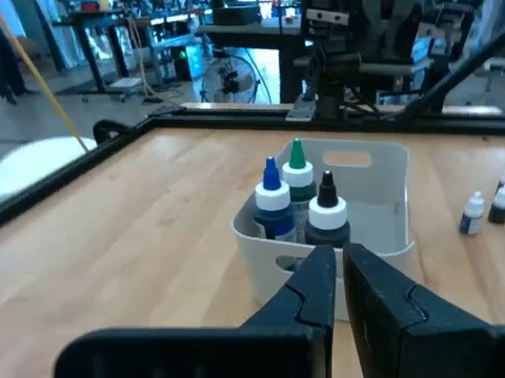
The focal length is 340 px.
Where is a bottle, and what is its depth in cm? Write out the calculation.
Location: (274, 214)
Opposite edges: (255, 203), (290, 198)
Size in pixels = √((290 − 255)² + (203 − 198)²) = 35 px
Physical size ≈ 2.8 cm
Distance from the camera = focal length × physical size ÷ size in pixels = 340 × 2.8 ÷ 35 = 27.2 cm
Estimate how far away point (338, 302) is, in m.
0.272
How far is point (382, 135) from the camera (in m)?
0.636
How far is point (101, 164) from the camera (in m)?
0.567
